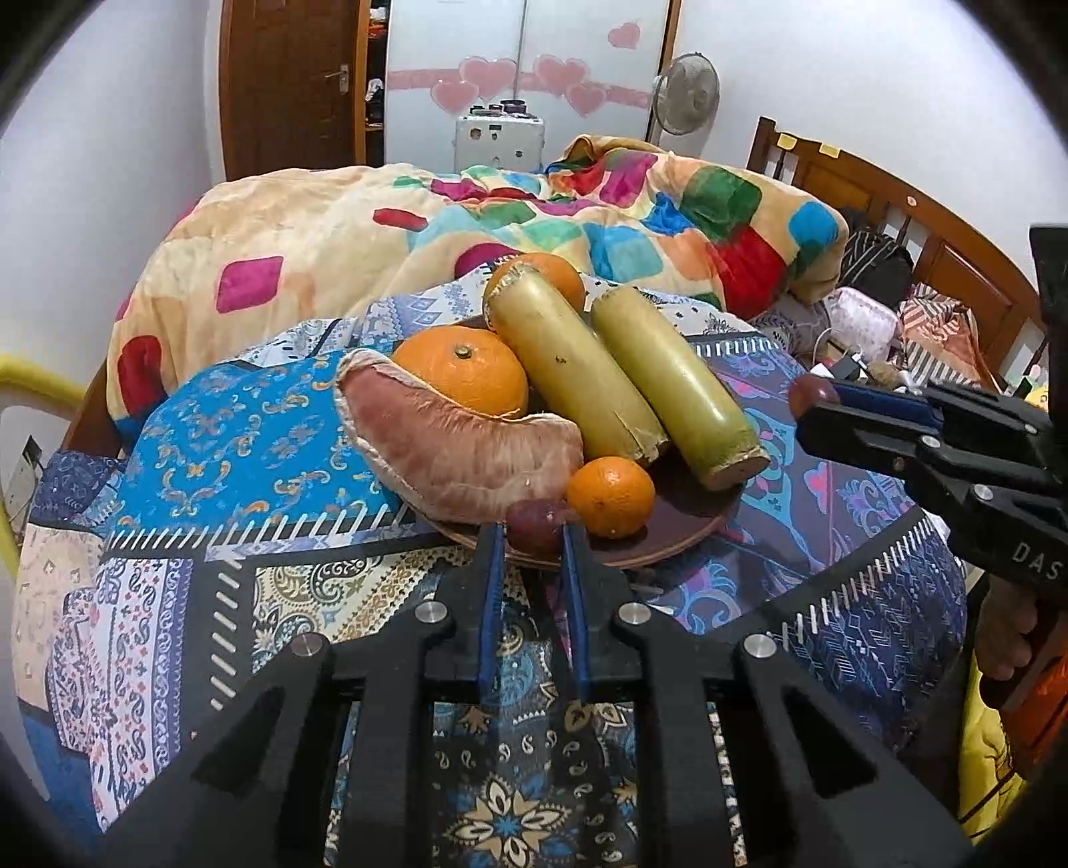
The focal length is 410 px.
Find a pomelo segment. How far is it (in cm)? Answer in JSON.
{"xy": [458, 462], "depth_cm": 14.0}
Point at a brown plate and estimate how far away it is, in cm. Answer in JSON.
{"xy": [687, 513], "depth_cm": 16.7}
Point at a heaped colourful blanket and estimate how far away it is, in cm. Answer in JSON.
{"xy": [272, 251], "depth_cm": 41.7}
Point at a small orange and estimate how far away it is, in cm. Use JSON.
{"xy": [609, 493], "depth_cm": 14.7}
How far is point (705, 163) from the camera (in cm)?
62.5
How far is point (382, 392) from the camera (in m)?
0.13
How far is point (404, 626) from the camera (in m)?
0.07
